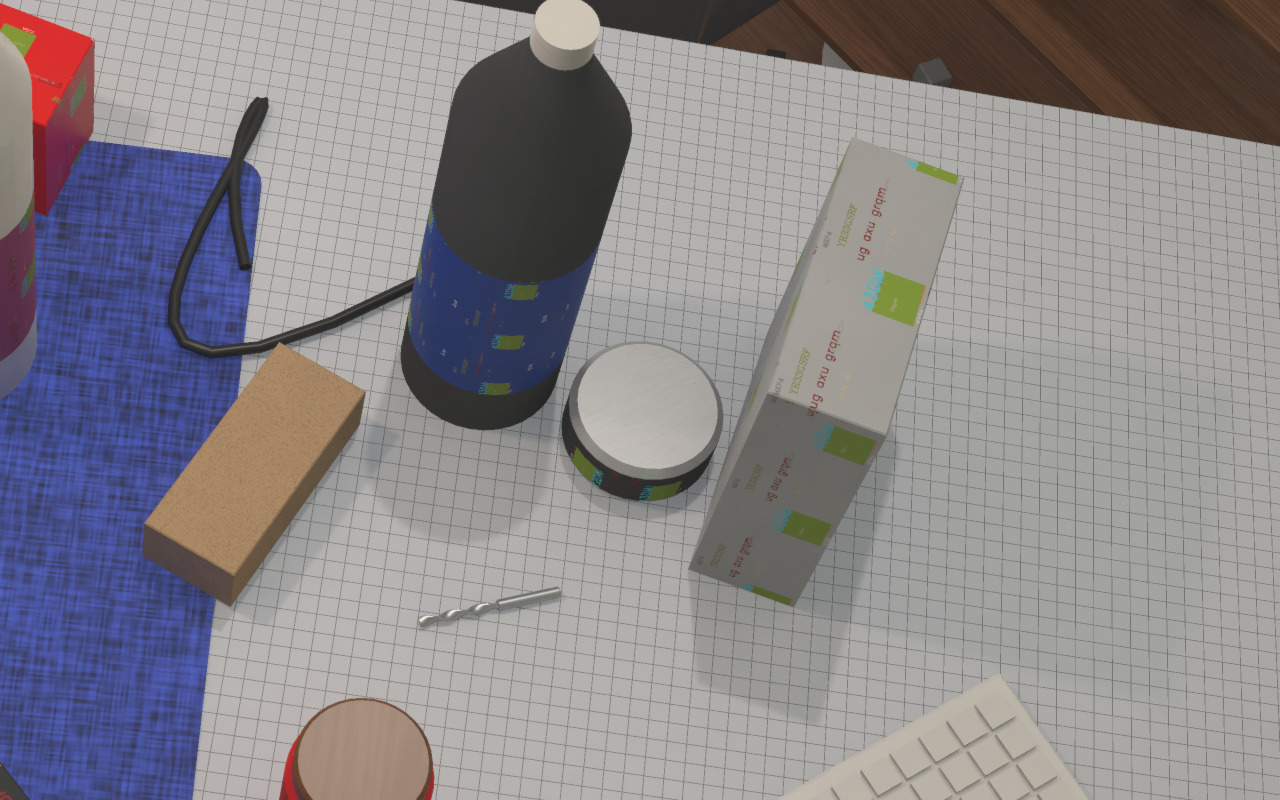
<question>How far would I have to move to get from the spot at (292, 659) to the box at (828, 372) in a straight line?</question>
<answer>A straight line from the spot at (292, 659) to the box at (828, 372) would be 0.32 m long.</answer>
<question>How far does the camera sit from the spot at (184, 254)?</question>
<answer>Measured from the camera, the spot at (184, 254) is 1.51 m away.</answer>
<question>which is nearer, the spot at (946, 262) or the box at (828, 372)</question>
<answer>Comparing the spot at (946, 262) with the box at (828, 372), the nearer to the camera is the box at (828, 372).</answer>
